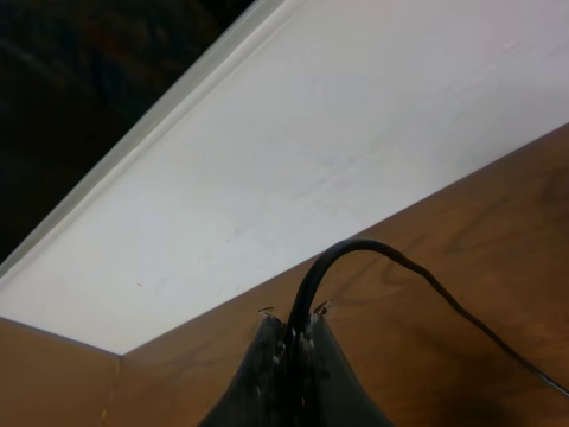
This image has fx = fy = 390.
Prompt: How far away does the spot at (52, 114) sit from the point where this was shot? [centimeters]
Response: 102.5

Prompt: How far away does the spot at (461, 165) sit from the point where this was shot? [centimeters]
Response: 56.1

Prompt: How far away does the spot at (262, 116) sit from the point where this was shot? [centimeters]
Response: 50.4

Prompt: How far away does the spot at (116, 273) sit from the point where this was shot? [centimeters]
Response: 76.6

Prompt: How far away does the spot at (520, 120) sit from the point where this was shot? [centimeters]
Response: 50.6

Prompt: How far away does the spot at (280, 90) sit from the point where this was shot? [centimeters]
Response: 47.7

